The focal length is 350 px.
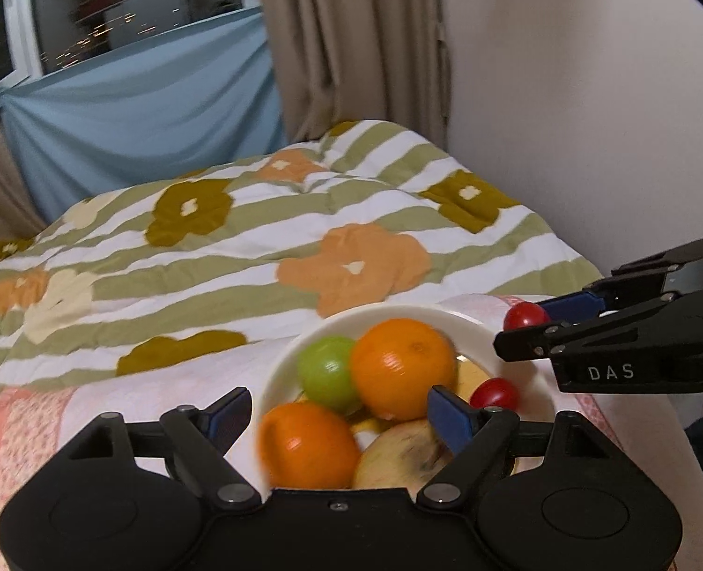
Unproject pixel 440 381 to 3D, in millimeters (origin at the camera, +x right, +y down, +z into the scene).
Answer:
(47, 49, 175)

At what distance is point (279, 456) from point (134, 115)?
1399mm

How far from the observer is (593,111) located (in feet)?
2.057

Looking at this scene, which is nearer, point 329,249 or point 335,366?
point 335,366

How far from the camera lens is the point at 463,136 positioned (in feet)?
3.919

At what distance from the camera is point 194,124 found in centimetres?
115.9

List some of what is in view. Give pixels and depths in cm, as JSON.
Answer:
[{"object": "white bowl", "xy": [481, 337], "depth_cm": 25.1}, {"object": "apple", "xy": [401, 456], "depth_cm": 15.0}, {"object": "red tomato", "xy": [495, 393], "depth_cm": 21.0}, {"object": "green fruit", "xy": [329, 374], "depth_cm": 20.9}]

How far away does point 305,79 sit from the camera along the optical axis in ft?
3.279

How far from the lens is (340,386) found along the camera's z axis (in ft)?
0.683

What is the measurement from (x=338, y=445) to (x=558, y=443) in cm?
12.1

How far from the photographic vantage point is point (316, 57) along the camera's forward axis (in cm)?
91.2

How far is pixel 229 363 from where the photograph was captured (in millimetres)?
287

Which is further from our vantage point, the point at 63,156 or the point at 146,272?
the point at 63,156

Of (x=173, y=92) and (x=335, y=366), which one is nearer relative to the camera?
(x=335, y=366)

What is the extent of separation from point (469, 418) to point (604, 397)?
21.3 cm

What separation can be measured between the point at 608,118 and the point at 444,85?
70.1cm

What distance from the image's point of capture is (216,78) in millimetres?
1083

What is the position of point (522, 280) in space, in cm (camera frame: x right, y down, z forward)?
(29.6, -1.3, 55.7)
